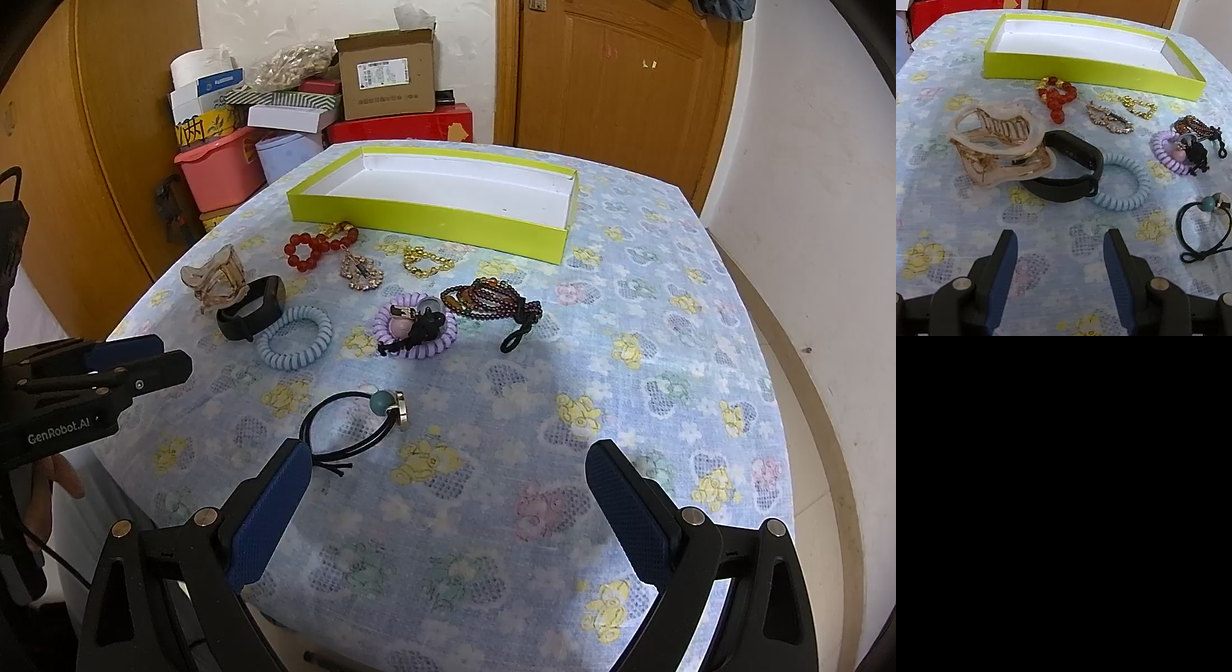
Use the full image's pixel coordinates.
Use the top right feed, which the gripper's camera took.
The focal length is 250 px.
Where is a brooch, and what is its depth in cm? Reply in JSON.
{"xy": [1108, 120], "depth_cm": 23.9}
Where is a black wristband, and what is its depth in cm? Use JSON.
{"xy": [1066, 169], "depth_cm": 19.6}
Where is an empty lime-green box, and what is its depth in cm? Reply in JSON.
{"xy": [1091, 70], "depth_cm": 26.3}
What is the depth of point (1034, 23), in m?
0.345
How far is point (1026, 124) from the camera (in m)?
0.160
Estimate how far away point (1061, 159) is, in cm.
20.1
